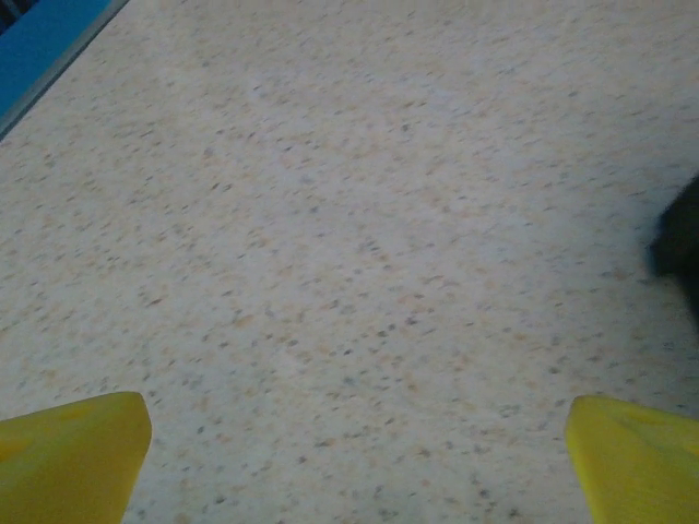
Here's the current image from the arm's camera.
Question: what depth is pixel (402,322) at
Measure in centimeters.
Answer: 16.4 cm

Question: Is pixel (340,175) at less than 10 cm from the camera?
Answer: No

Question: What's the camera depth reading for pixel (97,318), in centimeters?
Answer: 17.1 cm

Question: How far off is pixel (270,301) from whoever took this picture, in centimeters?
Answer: 17.1 cm

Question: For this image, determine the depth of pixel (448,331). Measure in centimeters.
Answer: 16.1 cm

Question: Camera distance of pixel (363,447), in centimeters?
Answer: 14.0 cm

